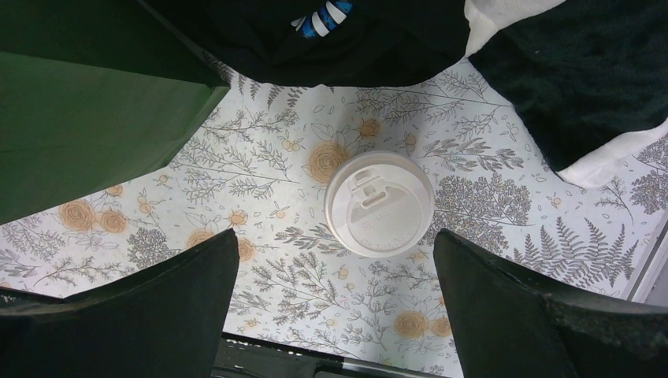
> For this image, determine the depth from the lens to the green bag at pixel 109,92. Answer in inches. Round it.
Approximately 7 inches.
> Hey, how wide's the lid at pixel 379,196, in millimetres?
85 millimetres
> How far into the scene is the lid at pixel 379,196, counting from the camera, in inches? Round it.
It's roughly 10 inches from the lens.
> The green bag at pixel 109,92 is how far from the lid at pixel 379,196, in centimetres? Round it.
18 centimetres or so.
